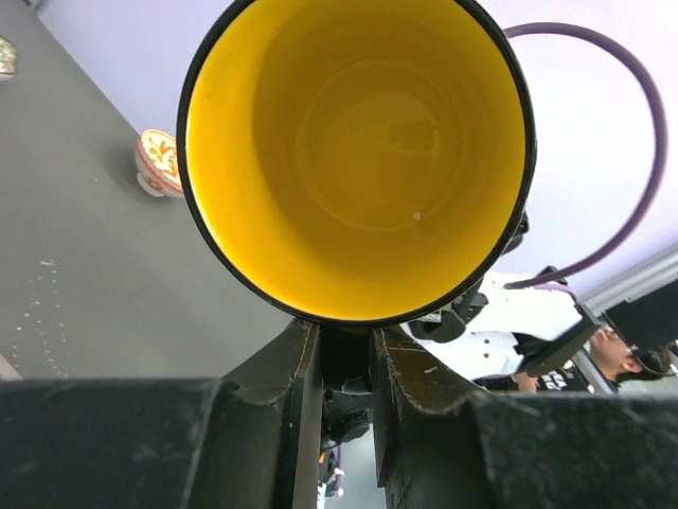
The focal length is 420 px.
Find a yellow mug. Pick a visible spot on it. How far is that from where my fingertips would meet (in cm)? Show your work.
Where the fingertips would meet: pixel (347, 308), depth ≈ 14.9 cm
Yellow mug: pixel (356, 143), depth ≈ 15.0 cm
Ahead = object depth − fingertip depth = 15.0 − 14.9 = 0.1 cm
Right of the fingertips ≈ 0.3 cm
Down from the fingertips ≈ -6.0 cm
Distance = √(ahead² + right² + down²) = √(0.1² + 0.3² + (-6.0)²) = 6.0 cm
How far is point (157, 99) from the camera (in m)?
0.728
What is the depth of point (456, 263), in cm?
11.6
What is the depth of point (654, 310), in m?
0.832
